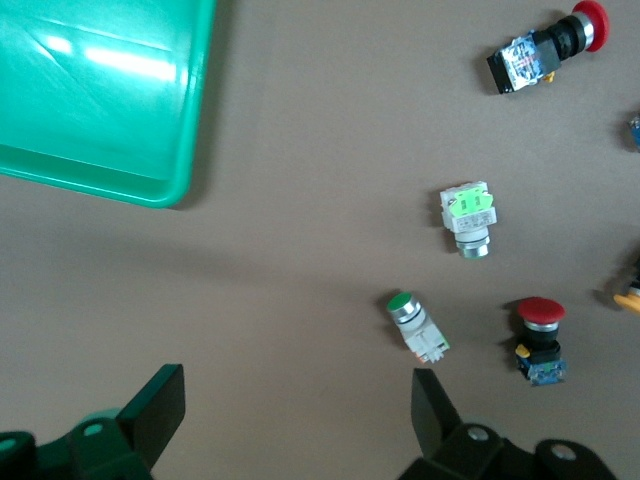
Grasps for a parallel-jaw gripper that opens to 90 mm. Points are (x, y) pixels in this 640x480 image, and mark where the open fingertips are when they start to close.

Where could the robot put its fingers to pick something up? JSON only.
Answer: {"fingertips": [[391, 335], [436, 305]]}

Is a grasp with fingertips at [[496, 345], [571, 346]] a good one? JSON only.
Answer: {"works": true}

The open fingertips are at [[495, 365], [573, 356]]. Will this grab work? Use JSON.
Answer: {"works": true}

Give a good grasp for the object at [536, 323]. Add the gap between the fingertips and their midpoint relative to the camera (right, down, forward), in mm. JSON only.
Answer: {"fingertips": [[501, 342], [561, 333]], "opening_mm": 60, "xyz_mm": [204, 92, 378]}

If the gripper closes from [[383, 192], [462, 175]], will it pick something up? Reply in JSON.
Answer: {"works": false, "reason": "finger_hits_object"}

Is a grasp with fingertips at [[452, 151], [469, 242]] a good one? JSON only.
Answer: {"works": false, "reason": "finger_hits_object"}

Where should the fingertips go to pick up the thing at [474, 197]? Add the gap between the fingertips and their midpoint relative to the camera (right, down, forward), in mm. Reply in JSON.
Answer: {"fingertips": [[433, 228], [497, 209]], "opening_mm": 59, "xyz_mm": [127, -23, 346]}

